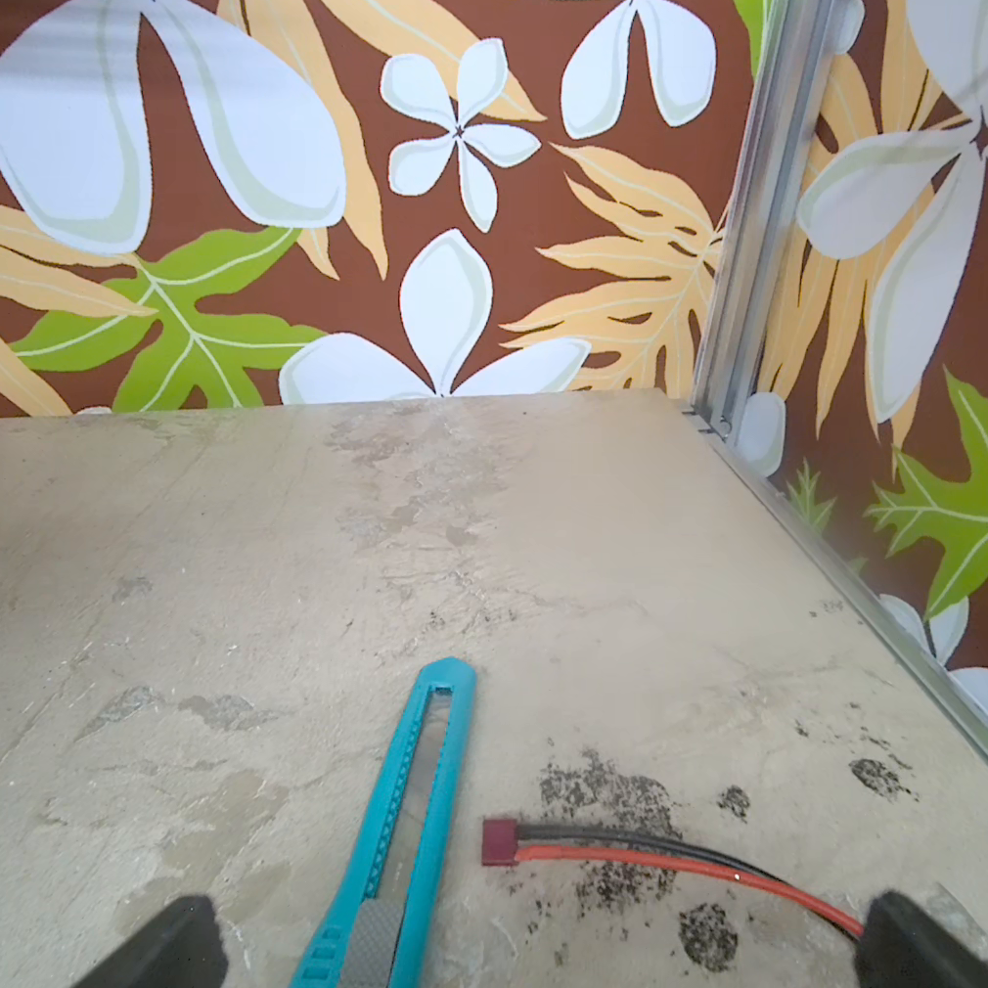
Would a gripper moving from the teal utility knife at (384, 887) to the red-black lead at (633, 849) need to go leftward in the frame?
No.
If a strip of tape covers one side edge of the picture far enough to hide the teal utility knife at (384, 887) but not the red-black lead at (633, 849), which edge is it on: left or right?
Left.
